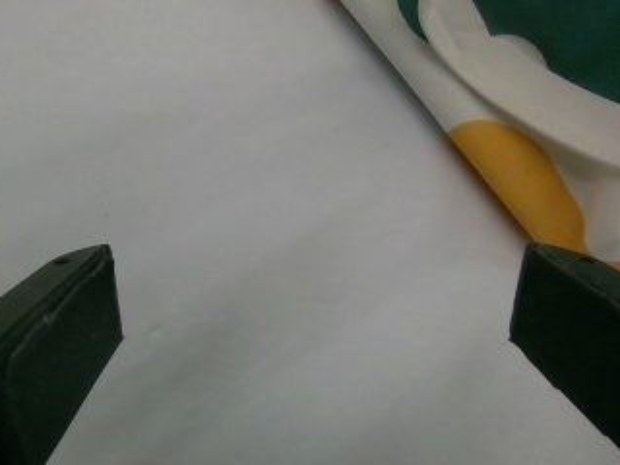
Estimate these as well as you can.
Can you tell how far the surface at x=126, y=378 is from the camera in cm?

12.8

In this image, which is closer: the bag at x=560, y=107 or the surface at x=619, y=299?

surface at x=619, y=299

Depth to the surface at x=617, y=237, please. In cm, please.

15.6

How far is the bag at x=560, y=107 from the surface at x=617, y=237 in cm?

5.4

